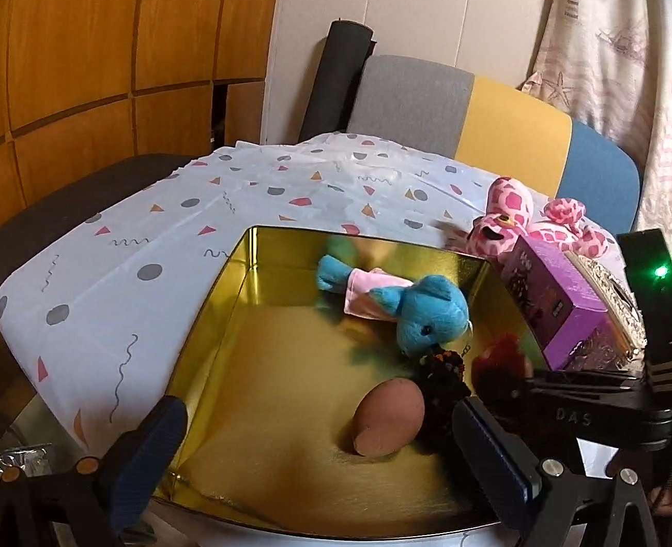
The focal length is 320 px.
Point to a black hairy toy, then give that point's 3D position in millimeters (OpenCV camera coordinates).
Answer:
[441,383], at (80, 81, 220)

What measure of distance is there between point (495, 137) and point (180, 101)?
104.0cm

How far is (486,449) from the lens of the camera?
7.8 centimetres

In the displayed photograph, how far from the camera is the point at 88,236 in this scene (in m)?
0.359

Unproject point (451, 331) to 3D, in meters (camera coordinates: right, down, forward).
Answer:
(0.099, 0.048, 0.255)

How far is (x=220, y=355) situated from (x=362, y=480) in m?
0.151

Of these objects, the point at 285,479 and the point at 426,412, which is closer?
the point at 285,479

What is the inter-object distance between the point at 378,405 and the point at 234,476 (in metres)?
0.107

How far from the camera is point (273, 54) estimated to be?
1204mm

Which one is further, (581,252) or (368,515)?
(581,252)

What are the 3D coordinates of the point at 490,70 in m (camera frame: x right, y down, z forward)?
(0.622, -0.823, 0.969)

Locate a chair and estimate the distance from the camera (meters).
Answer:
(476,114), 0.888 meters

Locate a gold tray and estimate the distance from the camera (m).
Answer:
(219,315), 0.255 m

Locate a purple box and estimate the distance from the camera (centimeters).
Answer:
(554, 300), 24.2 centimeters

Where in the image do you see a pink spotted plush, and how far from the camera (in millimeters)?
[523, 217], 373 millimeters

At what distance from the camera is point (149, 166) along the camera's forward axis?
601 mm

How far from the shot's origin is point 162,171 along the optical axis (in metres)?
0.579

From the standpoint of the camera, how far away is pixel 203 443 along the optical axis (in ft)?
0.598

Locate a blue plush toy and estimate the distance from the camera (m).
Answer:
[426,313], 0.253 m

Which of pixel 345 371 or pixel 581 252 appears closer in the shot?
pixel 345 371

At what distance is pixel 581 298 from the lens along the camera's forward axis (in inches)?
8.82

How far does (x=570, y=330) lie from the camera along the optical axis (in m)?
0.231

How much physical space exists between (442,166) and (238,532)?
83.4 centimetres
